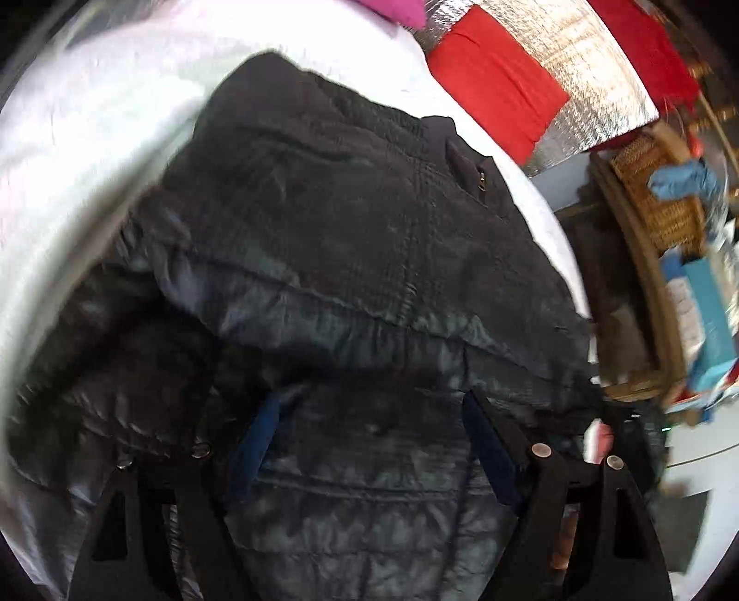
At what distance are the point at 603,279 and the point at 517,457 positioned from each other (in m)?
1.099

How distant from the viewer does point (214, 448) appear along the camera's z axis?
0.208ft

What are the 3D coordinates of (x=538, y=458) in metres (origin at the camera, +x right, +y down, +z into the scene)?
(0.047, 0.038, 0.061)

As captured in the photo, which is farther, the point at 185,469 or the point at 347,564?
the point at 347,564

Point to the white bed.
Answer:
[93,116]

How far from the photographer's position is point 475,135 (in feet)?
1.274

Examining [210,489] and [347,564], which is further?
[347,564]

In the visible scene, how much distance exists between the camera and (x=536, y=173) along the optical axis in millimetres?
800

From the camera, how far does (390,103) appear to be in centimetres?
26.7

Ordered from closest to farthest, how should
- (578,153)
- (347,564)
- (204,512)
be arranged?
(204,512), (347,564), (578,153)

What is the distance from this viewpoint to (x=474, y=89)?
466mm

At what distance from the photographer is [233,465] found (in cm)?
6.1

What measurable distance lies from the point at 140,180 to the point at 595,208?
4.116 feet

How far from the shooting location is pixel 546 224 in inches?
18.67

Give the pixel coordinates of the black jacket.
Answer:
(351, 259)

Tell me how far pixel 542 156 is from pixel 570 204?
0.288 metres

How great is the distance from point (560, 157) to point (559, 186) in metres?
0.146

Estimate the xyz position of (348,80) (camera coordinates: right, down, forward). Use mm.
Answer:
(-22, -274, 242)

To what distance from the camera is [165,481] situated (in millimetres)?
48
